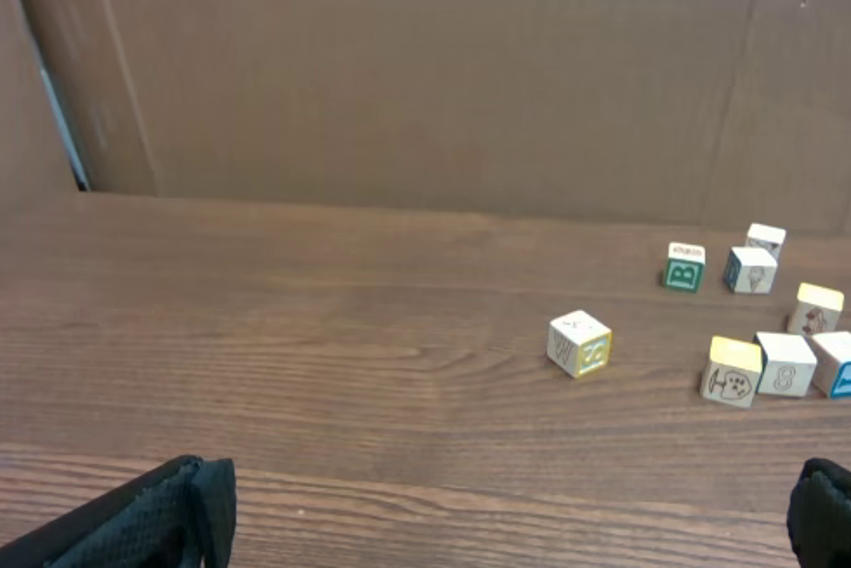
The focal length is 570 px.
[request] check: width of the wooden cube at <787, 351> < 50 mm?
[reply] yes
[request] Please determine how far apart the cream cube at <813, 320> and the wooden cube at <787, 351> are. [millimeters] Roughly is fine. Use a full sentence.
[reply] Measured point to point, the cream cube at <813, 320> and the wooden cube at <787, 351> are 79 mm apart.
